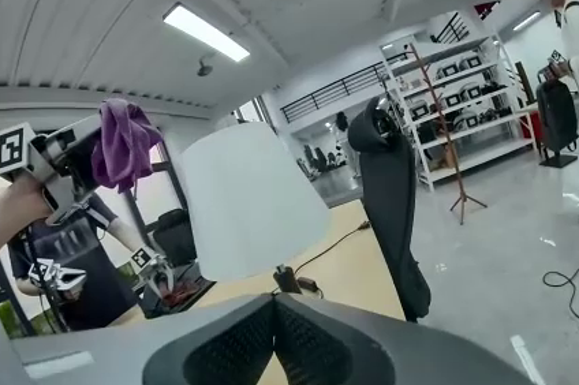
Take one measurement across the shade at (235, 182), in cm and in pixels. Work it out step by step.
Actual size ≈ 16.7 cm
Edges: (212, 134), (276, 264)
Size in the image = √((276 - 212)² + (264 - 134)²) = 145 px
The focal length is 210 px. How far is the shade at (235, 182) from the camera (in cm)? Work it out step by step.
Distance = focal length · actual size / size in the image = 210 · 16.7 / 145 = 24.2 cm
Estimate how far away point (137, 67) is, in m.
2.011
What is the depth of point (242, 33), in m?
2.234
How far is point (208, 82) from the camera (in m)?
3.122
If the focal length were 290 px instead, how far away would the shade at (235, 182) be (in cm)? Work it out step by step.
Distance = focal length · actual size / size in the image = 290 · 16.7 / 145 = 33.4 cm
